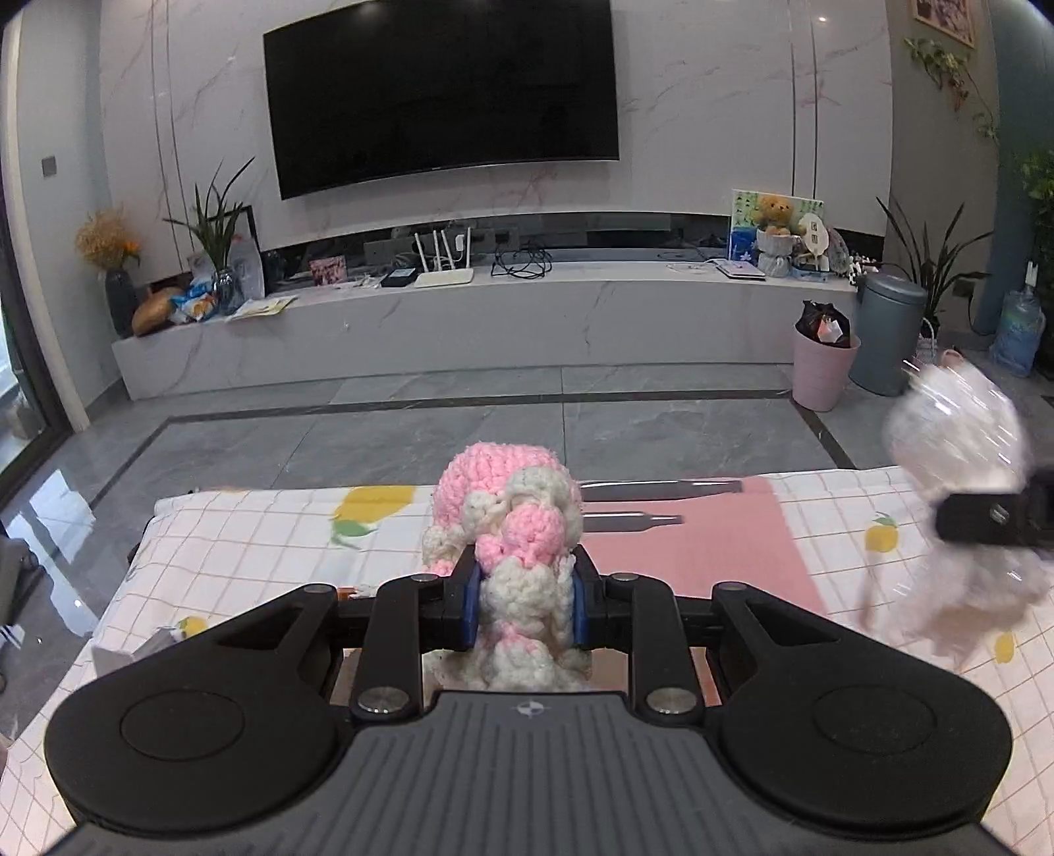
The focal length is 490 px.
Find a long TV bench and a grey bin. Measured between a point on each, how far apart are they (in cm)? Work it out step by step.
Long TV bench: pixel (462, 330), depth ≈ 153.3 cm
Grey bin: pixel (887, 336), depth ≈ 125.9 cm
Difference across the image ≈ 137.3 cm
Depth difference = 153.3 - 125.9 = 27.4 cm
Distance = √(difference across the image² + depth difference²) = √(137.3² + 27.4²) = 140.0 cm
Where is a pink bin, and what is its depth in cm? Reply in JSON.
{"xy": [824, 369], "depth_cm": 119.1}
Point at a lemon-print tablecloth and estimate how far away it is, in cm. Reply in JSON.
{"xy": [264, 527], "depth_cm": 44.4}
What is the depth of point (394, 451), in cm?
126.5
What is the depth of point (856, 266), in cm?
143.3
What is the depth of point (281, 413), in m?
1.477
